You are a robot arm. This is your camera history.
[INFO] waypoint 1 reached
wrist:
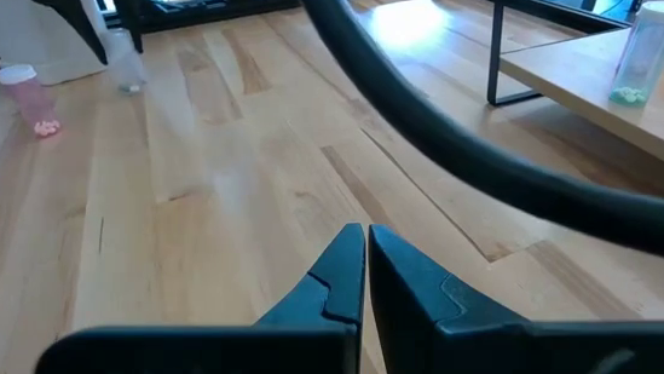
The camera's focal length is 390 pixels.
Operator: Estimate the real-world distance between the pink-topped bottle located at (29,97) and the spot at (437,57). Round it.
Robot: 41 cm
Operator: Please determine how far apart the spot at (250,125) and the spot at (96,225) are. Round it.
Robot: 15 cm
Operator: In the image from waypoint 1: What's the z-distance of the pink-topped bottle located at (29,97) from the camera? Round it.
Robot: 34 cm
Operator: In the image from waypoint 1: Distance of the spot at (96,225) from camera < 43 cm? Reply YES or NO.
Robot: YES
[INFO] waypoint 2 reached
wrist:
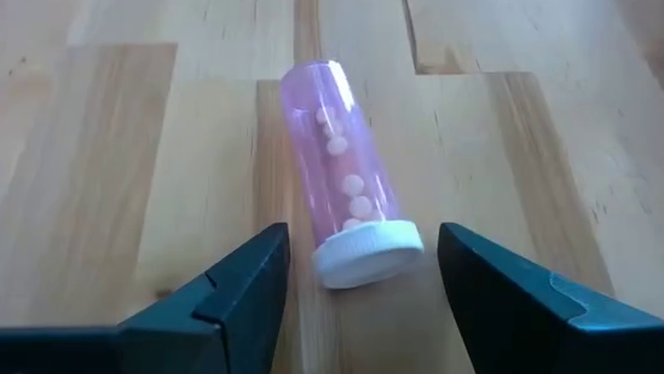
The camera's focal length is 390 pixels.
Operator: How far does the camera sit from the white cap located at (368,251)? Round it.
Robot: 9 cm
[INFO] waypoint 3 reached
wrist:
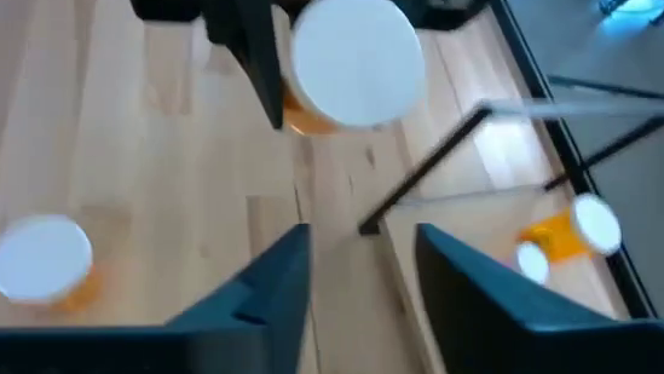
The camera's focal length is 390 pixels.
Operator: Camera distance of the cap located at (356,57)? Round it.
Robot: 13 cm
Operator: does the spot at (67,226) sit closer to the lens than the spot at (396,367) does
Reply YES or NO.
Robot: YES
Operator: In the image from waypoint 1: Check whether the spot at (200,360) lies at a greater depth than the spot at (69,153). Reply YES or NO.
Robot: NO
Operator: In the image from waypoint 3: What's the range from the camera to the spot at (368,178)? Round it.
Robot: 39 cm
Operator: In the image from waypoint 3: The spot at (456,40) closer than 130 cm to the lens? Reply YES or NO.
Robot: YES
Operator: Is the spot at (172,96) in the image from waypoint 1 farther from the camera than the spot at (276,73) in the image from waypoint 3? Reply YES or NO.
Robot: YES
